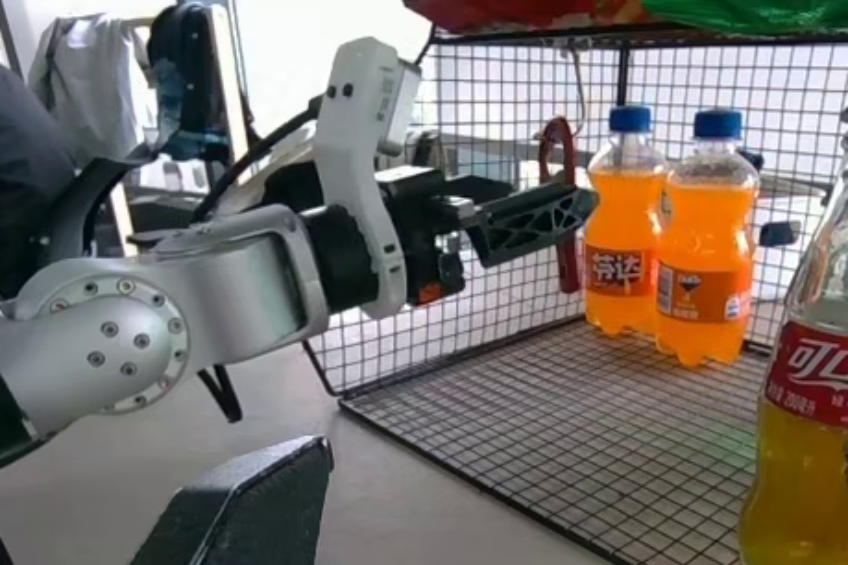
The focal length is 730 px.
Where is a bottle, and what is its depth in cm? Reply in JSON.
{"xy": [704, 252], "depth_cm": 45.2}
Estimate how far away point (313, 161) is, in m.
0.328
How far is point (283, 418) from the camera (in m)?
0.432
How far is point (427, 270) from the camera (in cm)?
33.1
